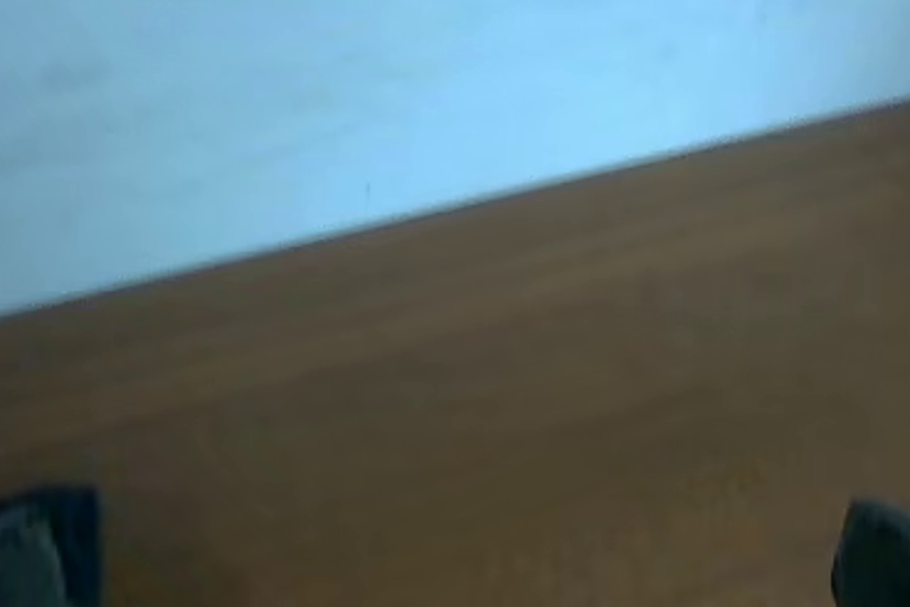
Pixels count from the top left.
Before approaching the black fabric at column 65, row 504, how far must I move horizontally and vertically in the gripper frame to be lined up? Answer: left 8.3 inches, down 9.2 inches
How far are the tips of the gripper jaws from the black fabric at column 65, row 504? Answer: 16.0 inches
